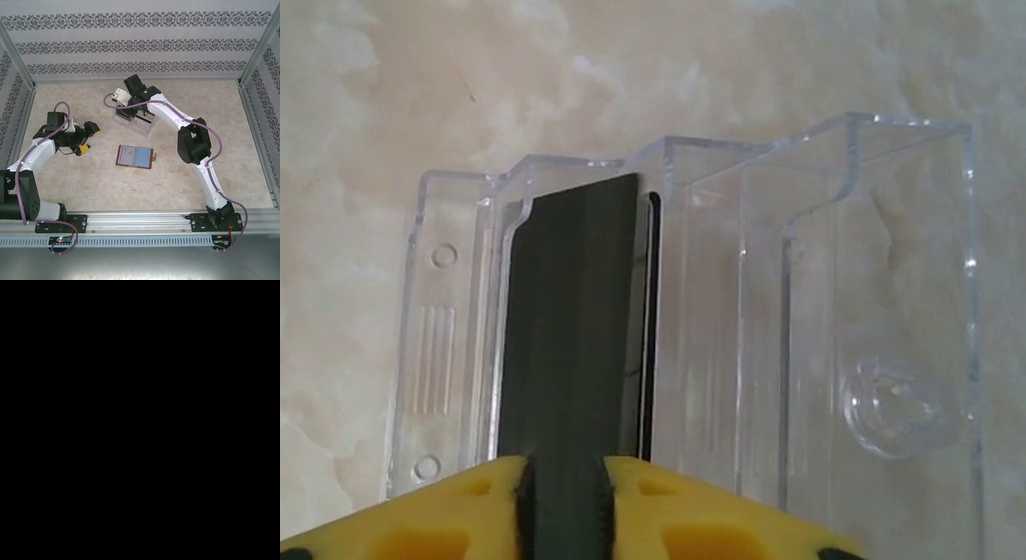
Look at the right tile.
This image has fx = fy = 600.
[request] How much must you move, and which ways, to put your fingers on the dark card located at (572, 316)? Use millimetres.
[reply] right 1, up 6, forward 41
